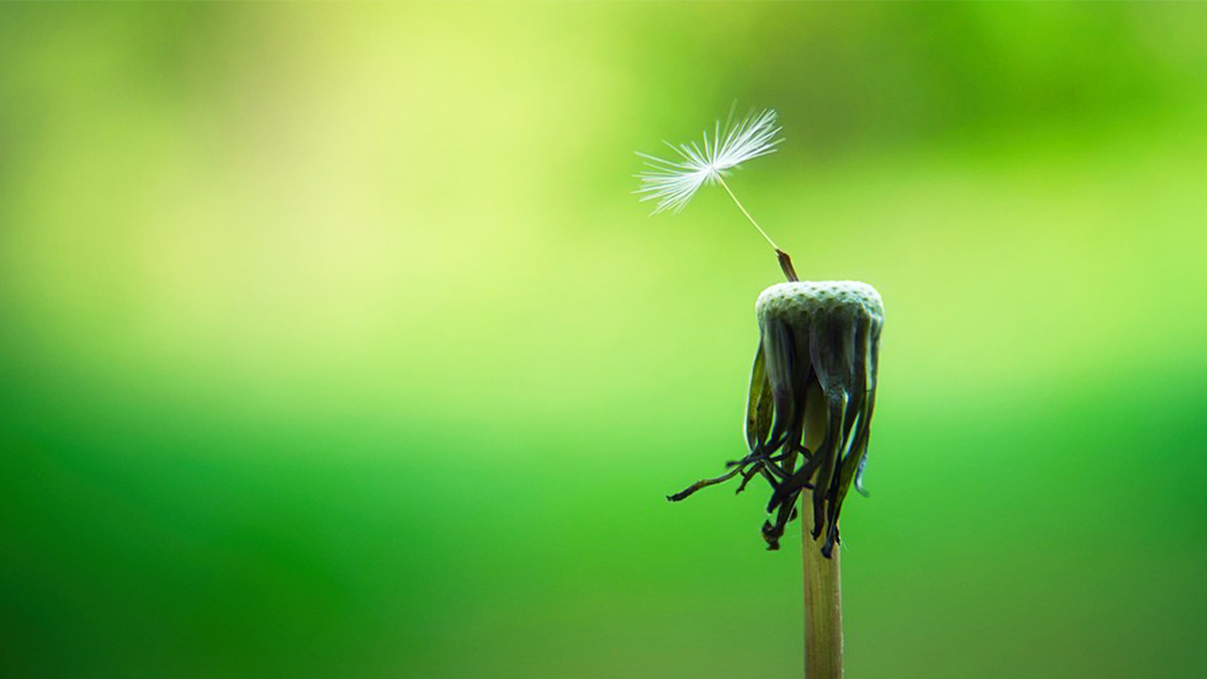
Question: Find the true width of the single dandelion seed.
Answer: 1.1 centimeters

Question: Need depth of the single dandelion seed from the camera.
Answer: 7.7 centimeters

